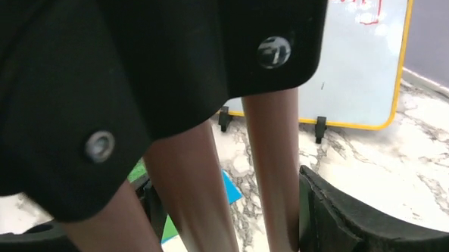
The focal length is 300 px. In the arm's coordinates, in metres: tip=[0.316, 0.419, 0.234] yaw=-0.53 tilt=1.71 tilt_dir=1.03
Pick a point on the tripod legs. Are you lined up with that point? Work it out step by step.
Tripod legs: at (272, 178)
Where the gripper would land, going straight down: below the picture
Gap right in the picture ≈ 0.017 m
Gap up in the picture ≈ -0.034 m, ignoring height (the point only appears above the landing spot because of the viewpoint)
Picture right, in the arm's axes = (cos(yaw), sin(yaw)) = (cos(-0.53), sin(-0.53)) = (0.863, -0.506)
Picture up, in the arm's axes = (-sin(yaw), cos(yaw)) = (0.506, 0.863)
Move = gap right * picture right + gap up * picture up = 0.017 * (0.863, -0.506) + (-0.034) * (0.506, 0.863) = (-0.003, -0.038) m
Target = tip + move = (0.316, 0.419) + (-0.003, -0.038) = (0.313, 0.381) m
Distance to move = sqrt((-0.003)^2 + (-0.038)^2) = 0.038 m
Lined up (within 0.02 m)? 0.038 >= 0.02, so no
